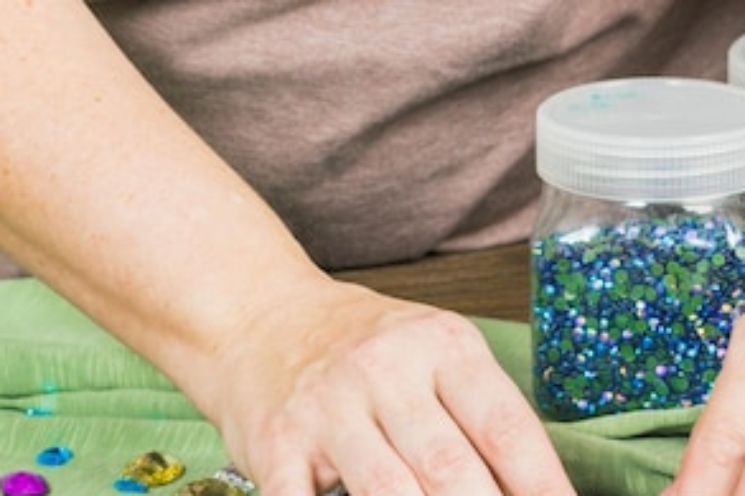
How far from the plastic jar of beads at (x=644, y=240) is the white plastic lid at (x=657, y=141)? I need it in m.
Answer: Around 0.04 meters.
